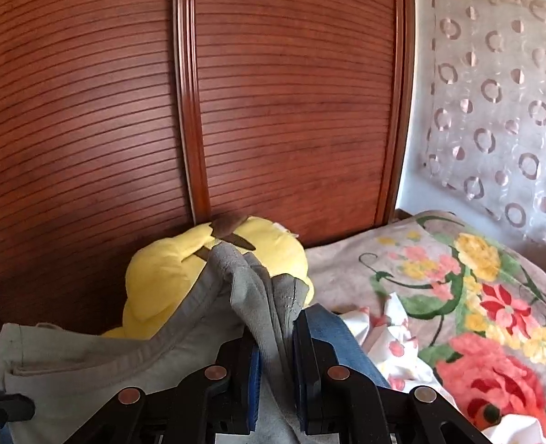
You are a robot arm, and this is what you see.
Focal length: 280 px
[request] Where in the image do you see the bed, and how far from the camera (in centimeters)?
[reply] (483, 301), 59 centimeters
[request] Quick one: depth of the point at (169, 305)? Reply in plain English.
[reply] Relative to the camera, the point at (169, 305) sits at a depth of 39 centimeters.
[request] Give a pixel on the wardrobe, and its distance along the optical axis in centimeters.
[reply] (140, 117), 55 centimeters
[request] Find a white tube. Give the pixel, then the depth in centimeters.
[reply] I can't find the white tube in this picture.
